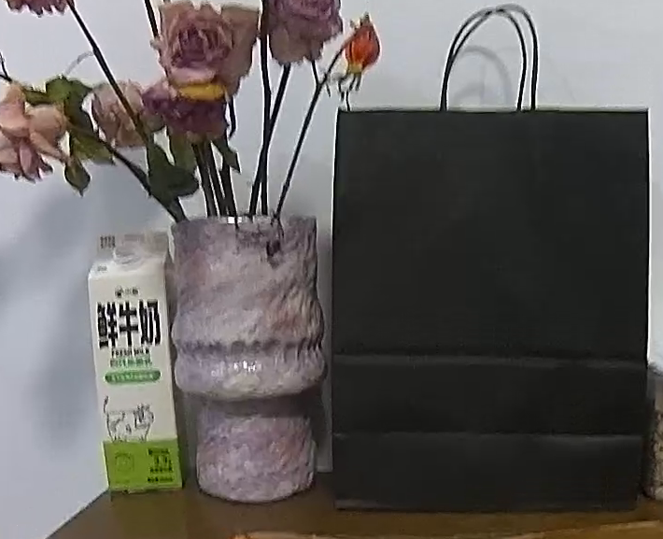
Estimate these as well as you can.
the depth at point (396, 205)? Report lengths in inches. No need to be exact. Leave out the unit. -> 22
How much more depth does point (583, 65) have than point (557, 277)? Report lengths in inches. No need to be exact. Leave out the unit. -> 4
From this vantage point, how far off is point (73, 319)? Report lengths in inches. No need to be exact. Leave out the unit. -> 29
